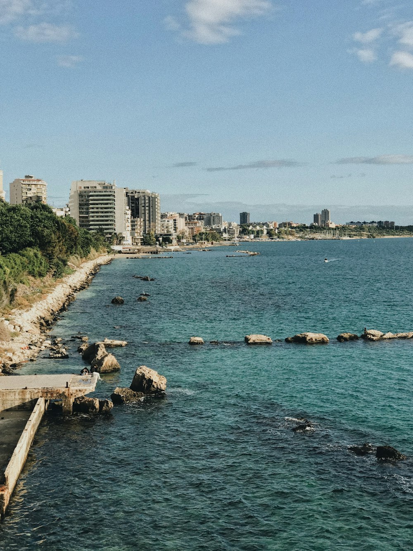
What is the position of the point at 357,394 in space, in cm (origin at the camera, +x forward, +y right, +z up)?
(4353, 1207, -948)

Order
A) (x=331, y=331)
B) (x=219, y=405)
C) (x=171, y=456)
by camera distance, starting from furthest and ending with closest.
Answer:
(x=331, y=331) → (x=219, y=405) → (x=171, y=456)

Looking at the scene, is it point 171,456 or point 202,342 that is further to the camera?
point 202,342

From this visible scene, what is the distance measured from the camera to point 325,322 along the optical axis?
76750 mm

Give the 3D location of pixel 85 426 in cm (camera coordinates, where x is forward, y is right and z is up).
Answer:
(3656, -814, -1013)

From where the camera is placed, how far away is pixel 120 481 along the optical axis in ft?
95.6

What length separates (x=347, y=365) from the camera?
2062 inches

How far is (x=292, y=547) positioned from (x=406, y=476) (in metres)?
9.20

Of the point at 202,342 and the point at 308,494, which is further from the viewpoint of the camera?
the point at 202,342

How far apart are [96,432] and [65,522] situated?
10280 millimetres

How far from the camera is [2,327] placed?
2232 inches

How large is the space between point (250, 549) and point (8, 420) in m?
19.6

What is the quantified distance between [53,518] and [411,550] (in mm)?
16045

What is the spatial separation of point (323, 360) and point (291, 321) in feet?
72.6

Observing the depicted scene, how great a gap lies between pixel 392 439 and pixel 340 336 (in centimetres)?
2933

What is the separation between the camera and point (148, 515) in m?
25.9

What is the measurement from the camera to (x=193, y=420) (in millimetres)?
37688

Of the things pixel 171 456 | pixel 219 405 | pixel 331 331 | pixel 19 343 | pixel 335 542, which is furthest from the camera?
pixel 331 331

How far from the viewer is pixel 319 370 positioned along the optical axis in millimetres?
50844

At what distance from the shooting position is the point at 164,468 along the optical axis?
100 ft

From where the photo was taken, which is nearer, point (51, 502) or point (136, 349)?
point (51, 502)

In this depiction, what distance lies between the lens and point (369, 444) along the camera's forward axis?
3338 centimetres

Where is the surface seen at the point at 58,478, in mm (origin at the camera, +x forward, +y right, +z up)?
(29359, -7986, -10937)
